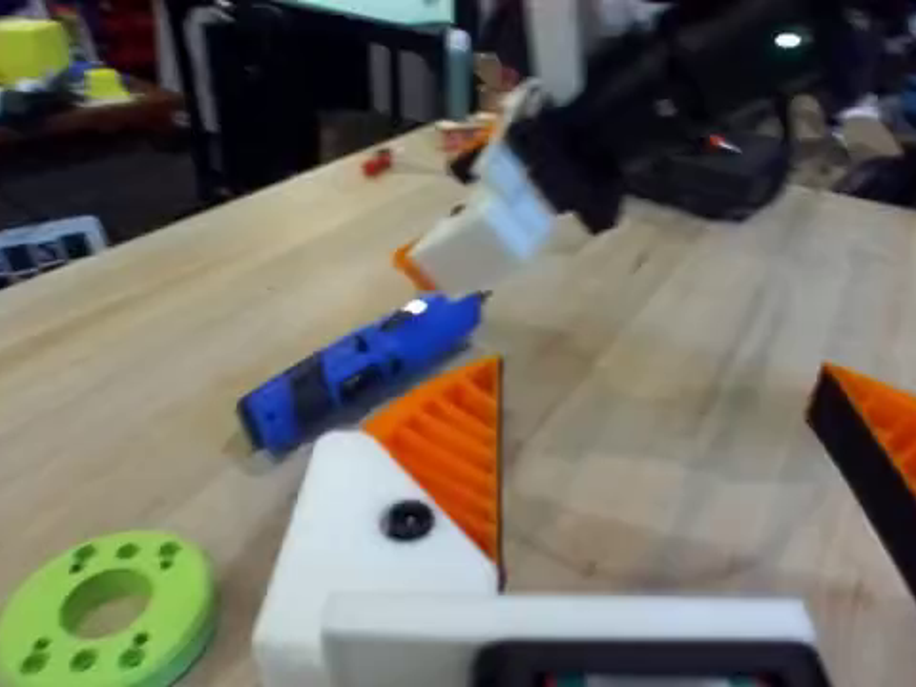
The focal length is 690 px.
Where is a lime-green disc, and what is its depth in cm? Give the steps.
Position in the image: (145, 569)
Endpoints: (4, 608), (212, 608)
Apparent size = 212 - 4 = 208 px
Actual size ≈ 9.0 cm
Depth = focal length · actual size / apparent size = 690 · 9.0 / 208 = 29.9 cm
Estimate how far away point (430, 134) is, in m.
1.008
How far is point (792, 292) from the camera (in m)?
0.649
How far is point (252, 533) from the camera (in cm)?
37.6
